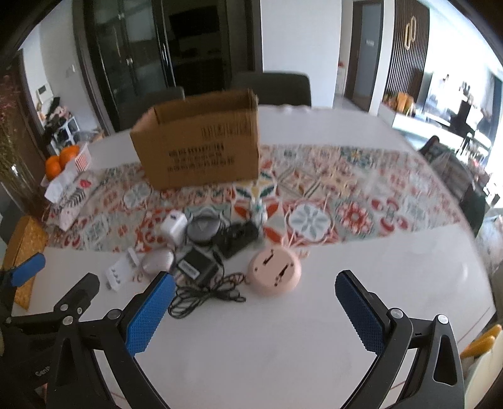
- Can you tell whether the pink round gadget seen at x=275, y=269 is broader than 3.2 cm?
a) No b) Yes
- b
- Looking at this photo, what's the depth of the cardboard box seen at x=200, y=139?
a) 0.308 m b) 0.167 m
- a
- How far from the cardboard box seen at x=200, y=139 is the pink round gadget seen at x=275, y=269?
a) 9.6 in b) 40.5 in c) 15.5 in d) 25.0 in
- a
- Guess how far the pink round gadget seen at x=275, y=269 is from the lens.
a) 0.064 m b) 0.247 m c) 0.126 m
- b
